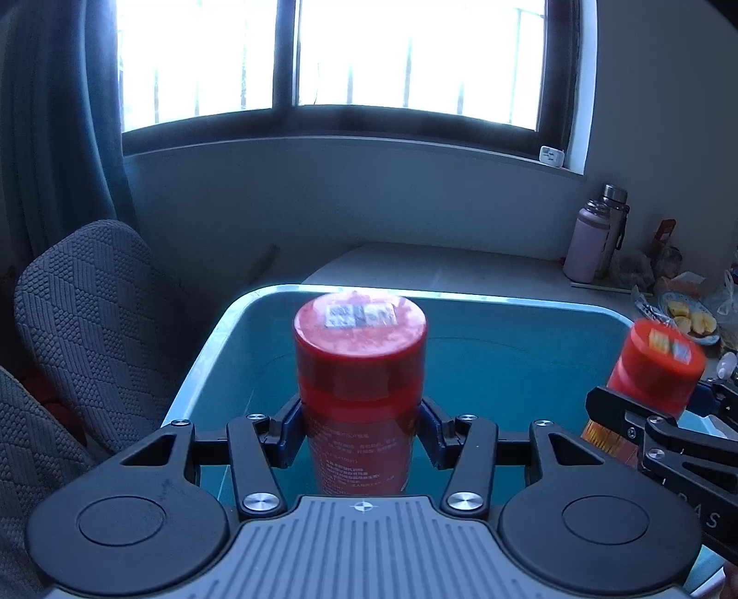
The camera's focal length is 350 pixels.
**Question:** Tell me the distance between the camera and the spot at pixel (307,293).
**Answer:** 0.235 m

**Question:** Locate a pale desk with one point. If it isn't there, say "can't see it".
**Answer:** (437,267)

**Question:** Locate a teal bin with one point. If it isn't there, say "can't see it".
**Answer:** (222,340)

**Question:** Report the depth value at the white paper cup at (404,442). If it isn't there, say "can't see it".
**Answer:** can't see it

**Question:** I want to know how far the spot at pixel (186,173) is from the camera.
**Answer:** 0.693 m

